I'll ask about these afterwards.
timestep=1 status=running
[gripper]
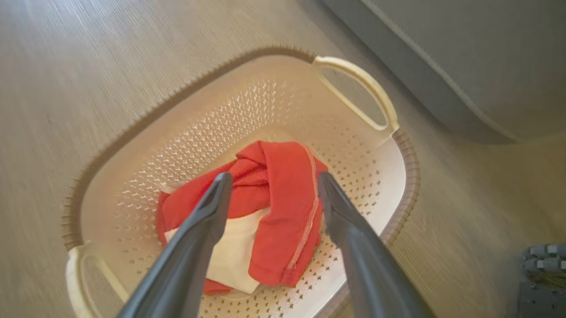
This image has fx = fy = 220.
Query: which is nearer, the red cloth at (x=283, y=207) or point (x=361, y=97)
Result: The red cloth at (x=283, y=207).
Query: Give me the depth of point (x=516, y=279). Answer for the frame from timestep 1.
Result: 13.2 inches.
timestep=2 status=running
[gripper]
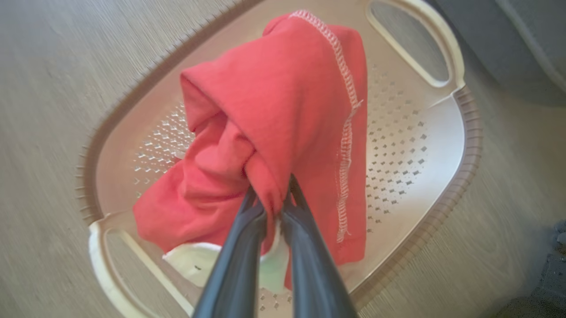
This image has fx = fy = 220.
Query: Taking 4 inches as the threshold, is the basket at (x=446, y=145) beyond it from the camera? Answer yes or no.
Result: Yes.
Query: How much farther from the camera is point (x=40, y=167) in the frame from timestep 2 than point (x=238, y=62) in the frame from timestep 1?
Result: 3.6 inches.
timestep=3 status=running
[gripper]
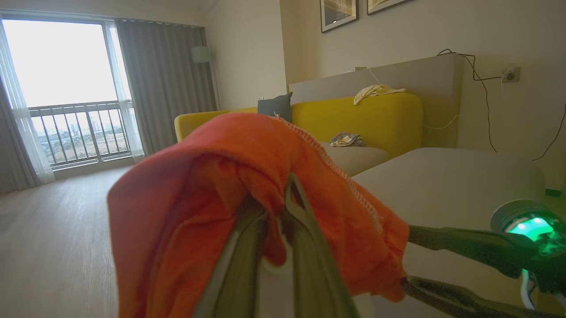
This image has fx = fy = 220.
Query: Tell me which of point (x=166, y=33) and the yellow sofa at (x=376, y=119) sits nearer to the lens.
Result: The yellow sofa at (x=376, y=119).
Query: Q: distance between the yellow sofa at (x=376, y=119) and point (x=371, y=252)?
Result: 53.8 inches.
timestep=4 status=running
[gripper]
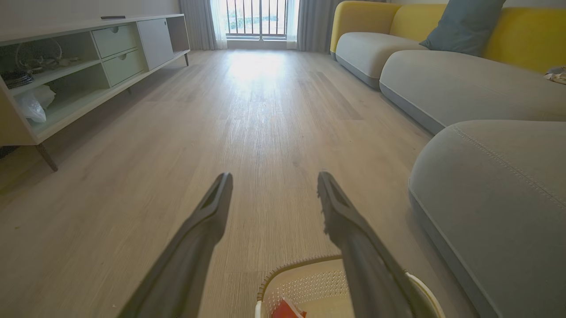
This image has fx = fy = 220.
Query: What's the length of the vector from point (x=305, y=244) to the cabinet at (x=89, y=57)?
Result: 51.2 inches.
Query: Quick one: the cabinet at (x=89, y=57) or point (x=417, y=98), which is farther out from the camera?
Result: Point (x=417, y=98).
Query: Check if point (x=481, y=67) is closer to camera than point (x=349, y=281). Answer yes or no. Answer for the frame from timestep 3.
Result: No.
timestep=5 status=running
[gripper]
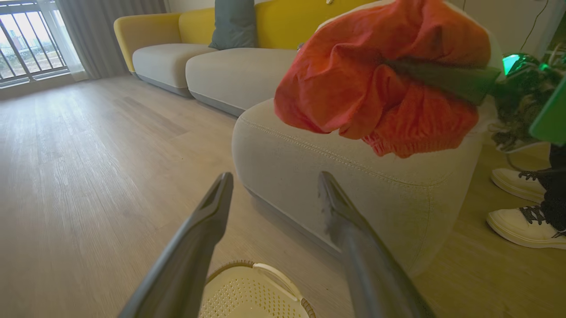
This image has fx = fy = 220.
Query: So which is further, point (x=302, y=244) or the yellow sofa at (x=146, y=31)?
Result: The yellow sofa at (x=146, y=31).
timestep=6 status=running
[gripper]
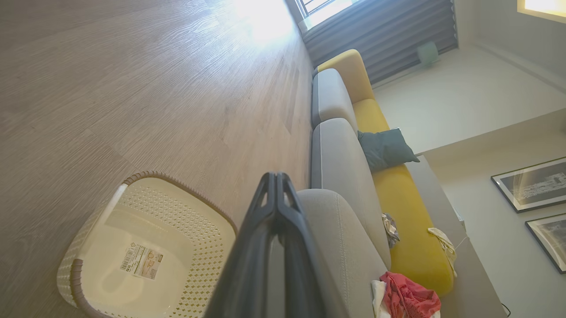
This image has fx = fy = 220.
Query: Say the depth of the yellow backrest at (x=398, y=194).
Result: 64.9 inches.
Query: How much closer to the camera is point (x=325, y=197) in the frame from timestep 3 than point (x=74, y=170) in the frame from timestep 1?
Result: 8.5 inches.
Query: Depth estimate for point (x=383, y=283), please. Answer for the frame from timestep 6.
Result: 23.4 inches.
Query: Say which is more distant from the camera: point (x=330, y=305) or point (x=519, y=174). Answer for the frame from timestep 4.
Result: Point (x=330, y=305).
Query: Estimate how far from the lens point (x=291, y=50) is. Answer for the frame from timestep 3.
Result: 91.1 inches.
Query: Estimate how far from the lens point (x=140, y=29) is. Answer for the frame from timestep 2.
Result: 13.2 inches.
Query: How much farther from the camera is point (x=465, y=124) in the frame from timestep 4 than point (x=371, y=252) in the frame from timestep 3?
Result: 15.8 inches.
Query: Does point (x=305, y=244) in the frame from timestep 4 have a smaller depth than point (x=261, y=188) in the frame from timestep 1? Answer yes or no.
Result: No.
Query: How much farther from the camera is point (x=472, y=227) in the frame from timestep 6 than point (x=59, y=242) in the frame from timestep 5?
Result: 42.4 inches.
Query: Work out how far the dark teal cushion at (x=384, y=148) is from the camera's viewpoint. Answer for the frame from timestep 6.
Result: 74.2 inches.
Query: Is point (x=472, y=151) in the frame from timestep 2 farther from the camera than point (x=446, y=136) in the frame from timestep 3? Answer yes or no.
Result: No.
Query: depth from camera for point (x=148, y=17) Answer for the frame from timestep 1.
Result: 17.2 inches.
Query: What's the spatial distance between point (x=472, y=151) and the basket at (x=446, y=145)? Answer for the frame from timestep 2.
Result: 0.9 inches.
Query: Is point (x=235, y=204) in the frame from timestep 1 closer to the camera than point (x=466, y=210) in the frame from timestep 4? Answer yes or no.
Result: Yes.
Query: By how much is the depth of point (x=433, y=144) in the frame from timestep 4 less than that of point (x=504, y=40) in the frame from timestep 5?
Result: 24.0 inches.
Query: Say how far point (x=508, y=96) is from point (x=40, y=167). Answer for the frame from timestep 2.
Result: 26.3 inches.
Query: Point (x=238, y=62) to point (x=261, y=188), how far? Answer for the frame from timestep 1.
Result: 5.3 inches.
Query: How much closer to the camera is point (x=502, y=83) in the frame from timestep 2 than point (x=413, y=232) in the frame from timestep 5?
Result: 3.8 inches.
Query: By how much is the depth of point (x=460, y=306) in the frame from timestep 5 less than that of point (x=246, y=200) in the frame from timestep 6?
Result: 13.1 inches.
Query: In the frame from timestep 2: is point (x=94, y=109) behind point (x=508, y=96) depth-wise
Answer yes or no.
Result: Yes.
